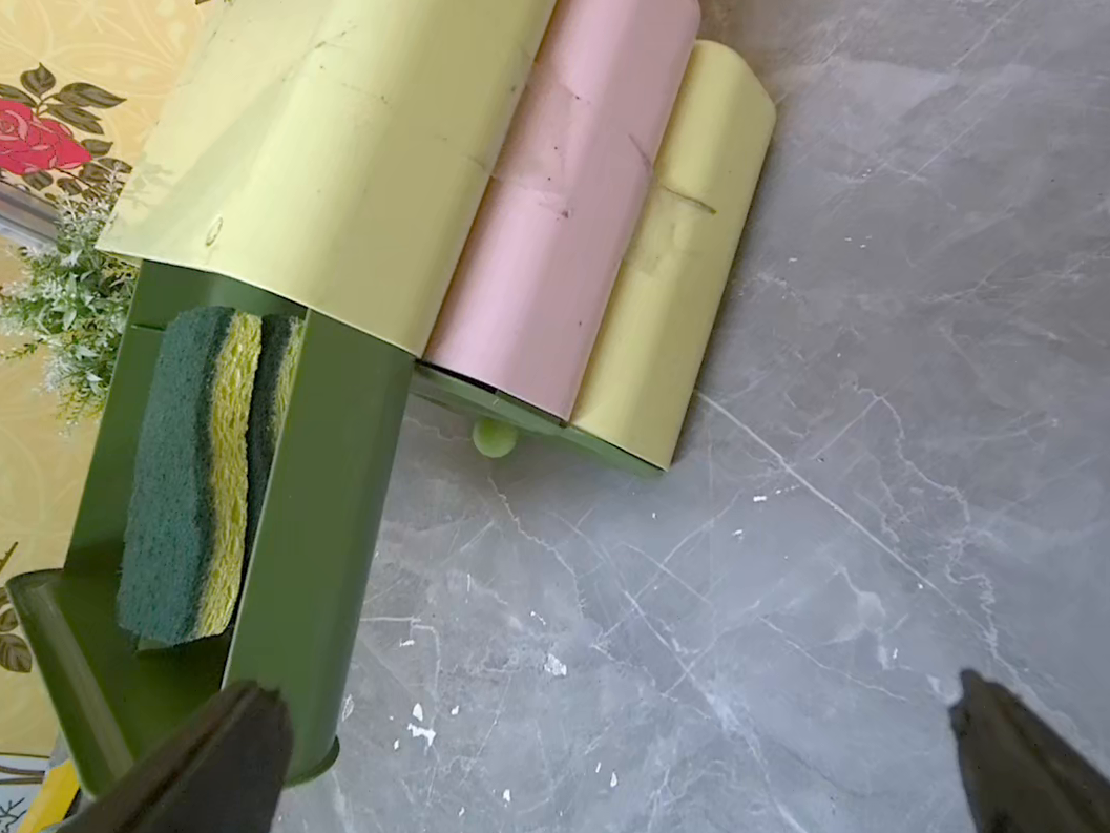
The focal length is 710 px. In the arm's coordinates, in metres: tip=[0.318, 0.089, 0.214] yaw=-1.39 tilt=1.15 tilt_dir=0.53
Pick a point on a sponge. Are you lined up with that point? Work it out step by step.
Sponge: at (223, 378)
Where the gripper would land if lowered vertically: (983, 775)
Gap right in the picture ≈ -0.197 m
Gap up in the picture ≈ 0.117 m
Picture right, in the arm's axes = (cos(yaw), sin(yaw)) = (cos(-1.39), sin(-1.39)) = (0.180, -0.984)
Picture up, in the arm's axes = (-sin(yaw), cos(yaw)) = (0.984, 0.180)
Move = gap right · picture right + gap up · picture up = -0.197 · (0.180, -0.984) + 0.117 · (0.984, 0.180) = (0.080, 0.215) m
New position = tip + move = (0.318, 0.089) + (0.080, 0.215) = (0.398, 0.304) m
Distance to move = √(0.080² + 0.215²) = 0.229 m
Lined up (within 0.02 m)? 0.229 ≥ 0.02, so no
